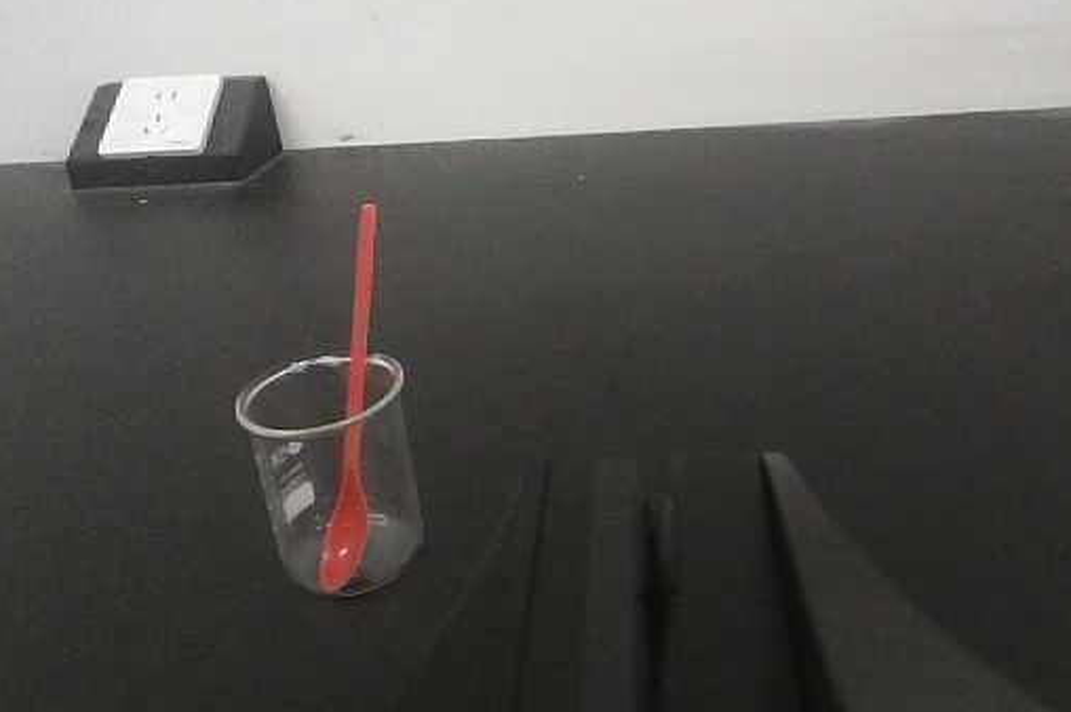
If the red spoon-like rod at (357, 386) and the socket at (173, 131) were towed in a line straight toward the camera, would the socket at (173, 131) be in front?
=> no
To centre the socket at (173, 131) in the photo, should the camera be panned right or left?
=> left
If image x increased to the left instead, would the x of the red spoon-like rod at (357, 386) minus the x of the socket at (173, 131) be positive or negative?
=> negative
